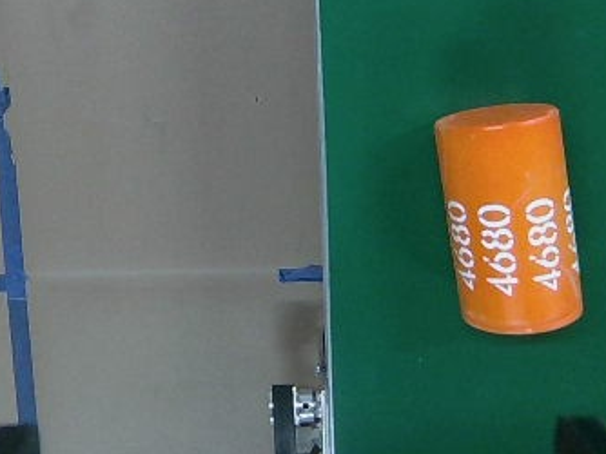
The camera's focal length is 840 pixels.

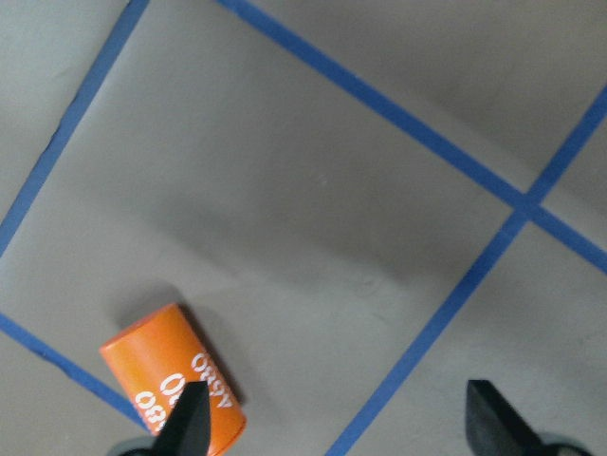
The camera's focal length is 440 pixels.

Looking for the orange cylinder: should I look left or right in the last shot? left
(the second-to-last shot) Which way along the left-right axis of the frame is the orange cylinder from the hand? right
